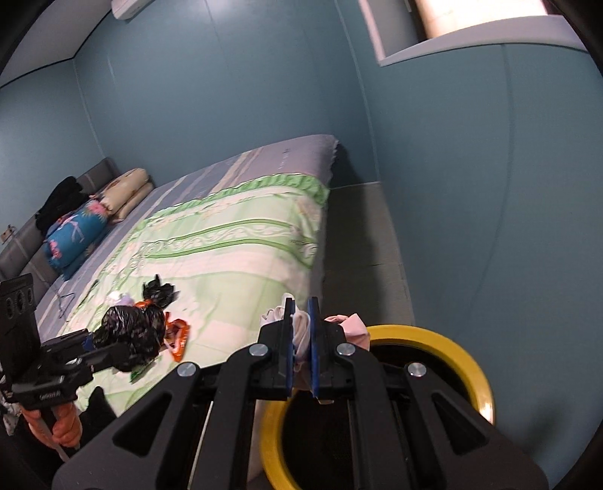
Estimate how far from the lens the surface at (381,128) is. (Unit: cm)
100 cm
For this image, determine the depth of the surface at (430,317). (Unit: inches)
22 in
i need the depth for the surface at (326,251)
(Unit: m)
1.27 m
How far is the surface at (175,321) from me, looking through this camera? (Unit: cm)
38 cm
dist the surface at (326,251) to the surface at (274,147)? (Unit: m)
0.80 m
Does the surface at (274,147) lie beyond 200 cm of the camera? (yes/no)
no
